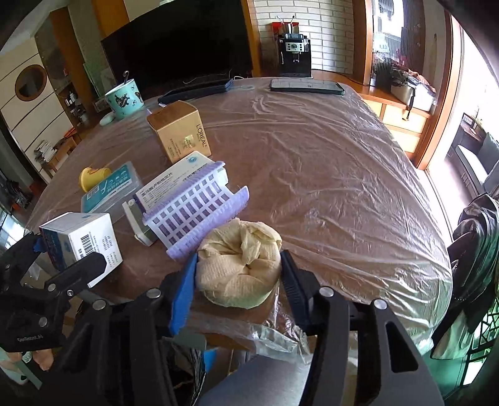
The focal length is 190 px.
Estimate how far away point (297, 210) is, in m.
0.145
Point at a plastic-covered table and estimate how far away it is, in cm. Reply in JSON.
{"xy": [327, 175], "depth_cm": 16.2}
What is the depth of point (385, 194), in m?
0.139
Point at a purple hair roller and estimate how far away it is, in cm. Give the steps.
Pixel: (196, 215)
Edges: (159, 238), (227, 183)
Apparent size = sqrt((227 - 159)**2 + (238 - 183)**2) = 87 px
Actual size ~ 6.9 cm
Depth = focal length * actual size / apparent size = 190 * 6.9 / 87 = 15.1 cm
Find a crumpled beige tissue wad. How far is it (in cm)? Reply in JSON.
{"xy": [240, 269], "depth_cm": 10.4}
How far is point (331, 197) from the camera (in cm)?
14.7
